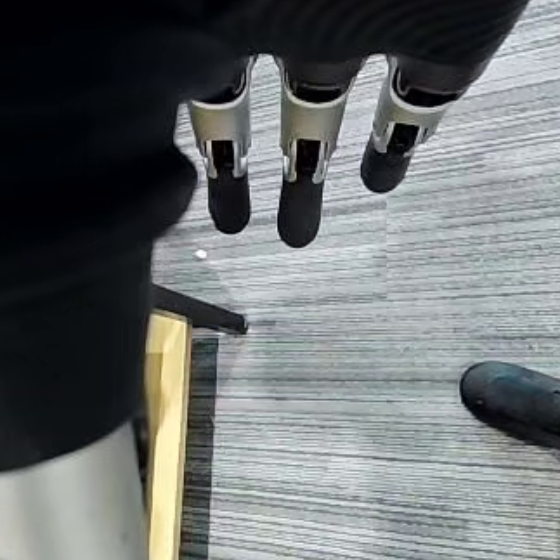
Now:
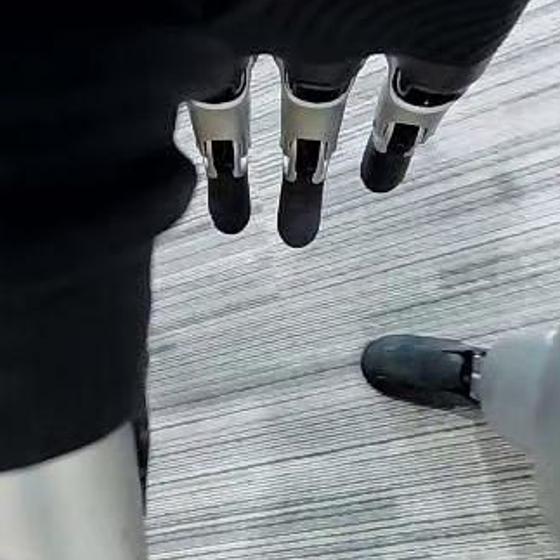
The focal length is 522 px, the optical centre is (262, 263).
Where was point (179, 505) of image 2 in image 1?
[251, 472]
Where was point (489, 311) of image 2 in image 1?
out of view
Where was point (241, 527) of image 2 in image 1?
[307, 508]
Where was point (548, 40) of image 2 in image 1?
out of view
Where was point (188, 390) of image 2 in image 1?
[278, 368]
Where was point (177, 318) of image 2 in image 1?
[279, 296]
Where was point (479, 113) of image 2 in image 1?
out of view
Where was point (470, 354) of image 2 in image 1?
out of view
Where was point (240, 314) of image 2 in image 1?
[342, 306]
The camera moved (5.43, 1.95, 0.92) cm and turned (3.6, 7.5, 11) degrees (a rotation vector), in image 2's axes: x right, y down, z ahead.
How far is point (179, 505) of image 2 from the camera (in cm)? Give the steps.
In image 1: (251, 472)
Lens distortion: small
Without the rotation = (251, 472) rotated by (-3.6, -7.5, -11) degrees = (226, 517)
Shift in x = 226 − 179 = 47 px
Pixels from centre = 226 − 262 = -36 px
Depth = (focal length × move right − pixels from centre × move ahead) ÷ shift = (522 × 5.43 − (-36) × 0.92) ÷ 47 = (2834.46 − (-33.12)) ÷ 47 = 2867.58 ÷ 47 = 61.0 cm
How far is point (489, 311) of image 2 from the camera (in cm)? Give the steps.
In image 1: out of view, so can't triangulate
Estimated depth ≈ 54.2 cm
